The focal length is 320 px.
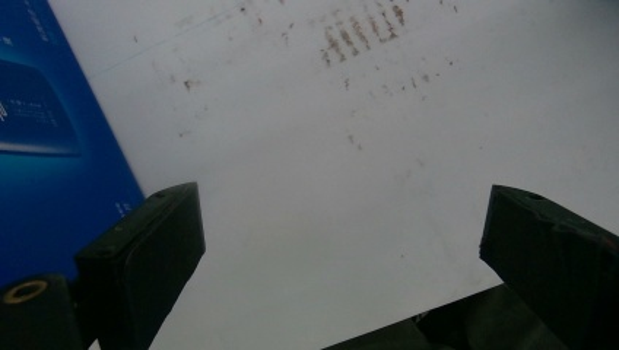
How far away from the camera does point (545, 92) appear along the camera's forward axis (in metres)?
0.250

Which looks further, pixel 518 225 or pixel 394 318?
pixel 394 318

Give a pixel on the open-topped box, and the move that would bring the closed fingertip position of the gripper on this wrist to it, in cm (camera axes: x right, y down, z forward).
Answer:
[51,139], offset (-18.0, -3.1, 9.4)

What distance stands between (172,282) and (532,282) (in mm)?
90

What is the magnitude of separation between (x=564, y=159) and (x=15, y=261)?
0.370 meters

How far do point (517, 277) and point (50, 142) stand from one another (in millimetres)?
260

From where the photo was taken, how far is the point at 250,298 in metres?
0.281

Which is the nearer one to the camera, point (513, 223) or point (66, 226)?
point (513, 223)

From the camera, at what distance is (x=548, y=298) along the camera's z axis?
0.072 metres

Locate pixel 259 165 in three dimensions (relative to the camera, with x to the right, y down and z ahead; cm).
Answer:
(-4.3, -0.8, 26.9)

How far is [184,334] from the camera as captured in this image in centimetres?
28.8

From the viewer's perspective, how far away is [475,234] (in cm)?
26.5

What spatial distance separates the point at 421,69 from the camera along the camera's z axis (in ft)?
0.833

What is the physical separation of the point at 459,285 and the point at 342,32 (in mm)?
233

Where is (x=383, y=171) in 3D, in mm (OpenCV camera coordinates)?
(61, -3, 264)

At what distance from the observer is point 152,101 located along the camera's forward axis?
0.268 metres

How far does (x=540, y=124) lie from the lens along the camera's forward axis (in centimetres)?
25.3

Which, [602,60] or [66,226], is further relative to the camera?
[602,60]
